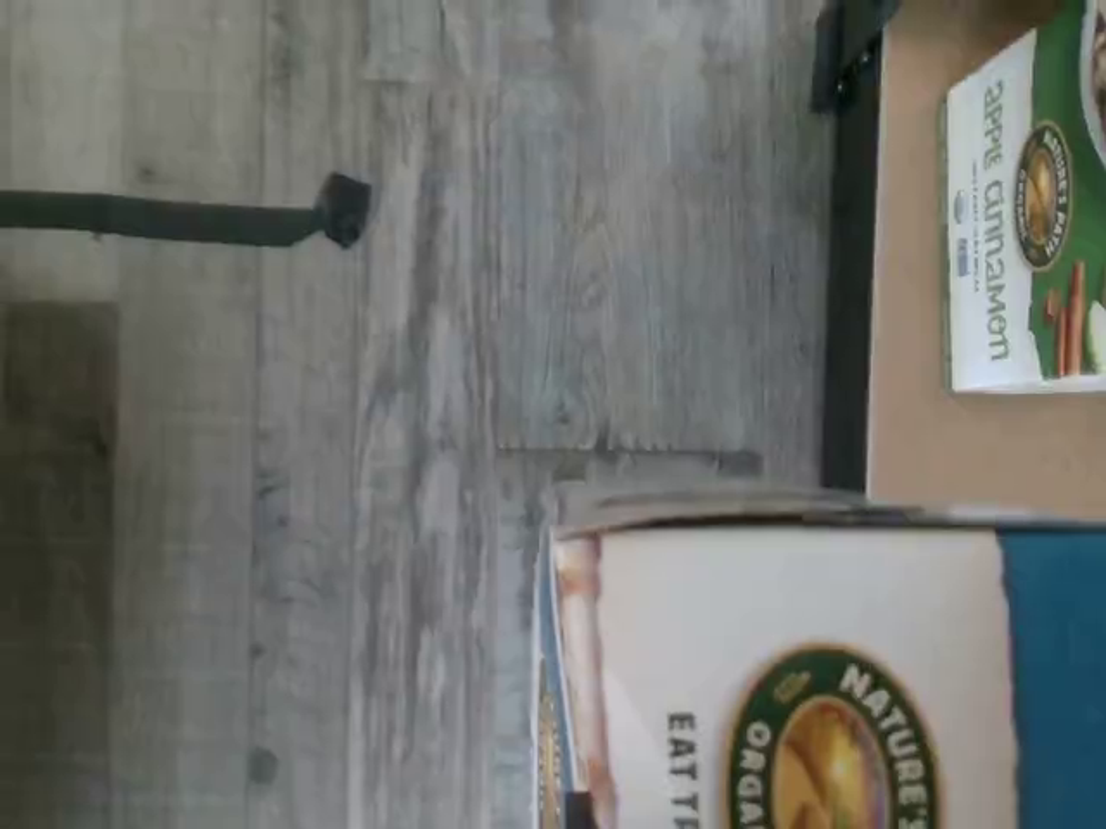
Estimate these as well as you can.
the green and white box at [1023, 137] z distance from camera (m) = 0.37
